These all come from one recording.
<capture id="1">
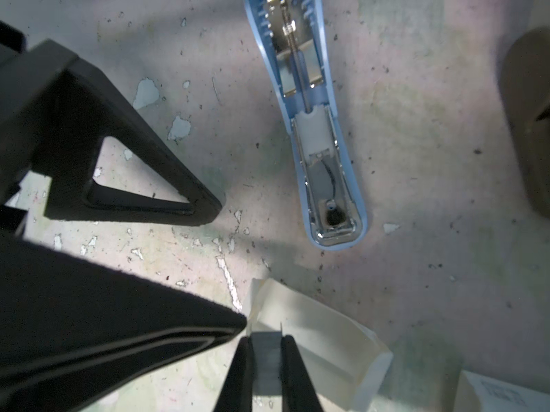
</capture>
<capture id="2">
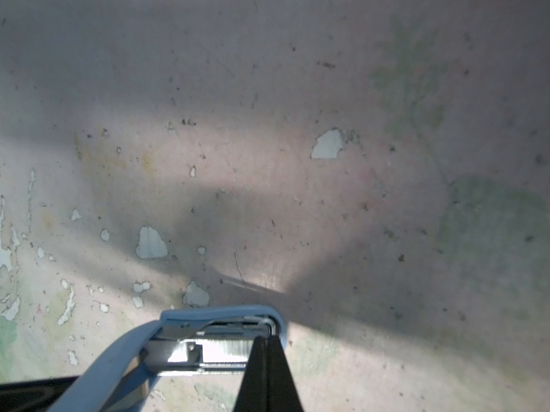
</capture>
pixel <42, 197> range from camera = 5.3 inches.
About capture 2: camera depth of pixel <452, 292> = 3.5 inches.
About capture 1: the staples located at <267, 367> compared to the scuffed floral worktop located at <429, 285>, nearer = The staples.
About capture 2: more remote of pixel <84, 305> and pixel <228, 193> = Pixel <84, 305>.
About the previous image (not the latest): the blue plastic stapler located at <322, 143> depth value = 4.1 inches.
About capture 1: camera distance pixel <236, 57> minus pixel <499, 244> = 1.3 inches.
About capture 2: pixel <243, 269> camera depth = 4.3 inches.
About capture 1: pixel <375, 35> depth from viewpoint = 4.6 inches.
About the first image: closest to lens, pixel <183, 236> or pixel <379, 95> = Pixel <379, 95>.
